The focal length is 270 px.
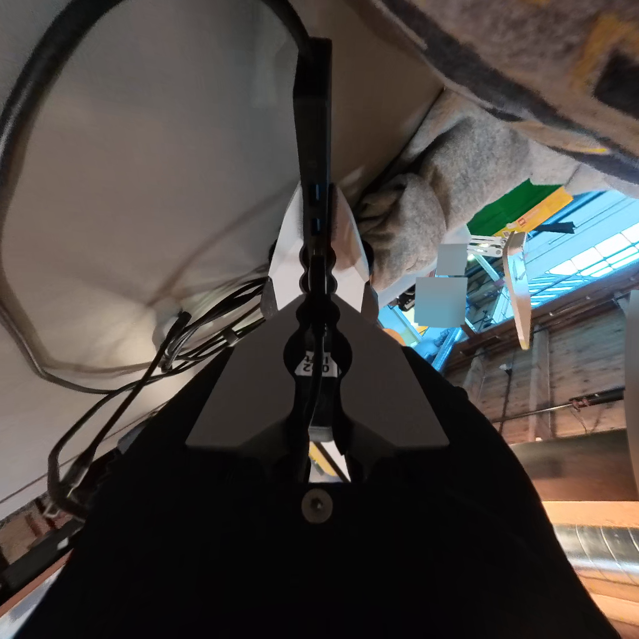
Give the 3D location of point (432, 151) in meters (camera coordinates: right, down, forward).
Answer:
(0.097, -0.143, 0.229)

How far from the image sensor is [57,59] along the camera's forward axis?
65 mm

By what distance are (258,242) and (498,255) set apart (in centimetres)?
62.9

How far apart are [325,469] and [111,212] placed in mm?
669

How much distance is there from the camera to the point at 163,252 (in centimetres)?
14.9

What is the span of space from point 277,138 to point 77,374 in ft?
0.722

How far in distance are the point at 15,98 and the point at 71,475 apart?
224 mm

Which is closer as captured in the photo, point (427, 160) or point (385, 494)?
point (385, 494)

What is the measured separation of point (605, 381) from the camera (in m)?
3.559

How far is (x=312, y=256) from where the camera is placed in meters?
0.136

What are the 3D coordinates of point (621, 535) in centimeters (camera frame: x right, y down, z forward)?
(166.5, 119.2, 147.6)

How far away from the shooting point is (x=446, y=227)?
0.266m

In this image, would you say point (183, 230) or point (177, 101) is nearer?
point (177, 101)

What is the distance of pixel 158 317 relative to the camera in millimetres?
208

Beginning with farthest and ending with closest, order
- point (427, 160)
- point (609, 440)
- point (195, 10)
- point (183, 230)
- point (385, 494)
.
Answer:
point (609, 440)
point (427, 160)
point (183, 230)
point (195, 10)
point (385, 494)

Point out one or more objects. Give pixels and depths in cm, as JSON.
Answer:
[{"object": "hub", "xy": [313, 121], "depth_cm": 8.6}]

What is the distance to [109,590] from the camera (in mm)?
41

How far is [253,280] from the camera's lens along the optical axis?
0.891 ft
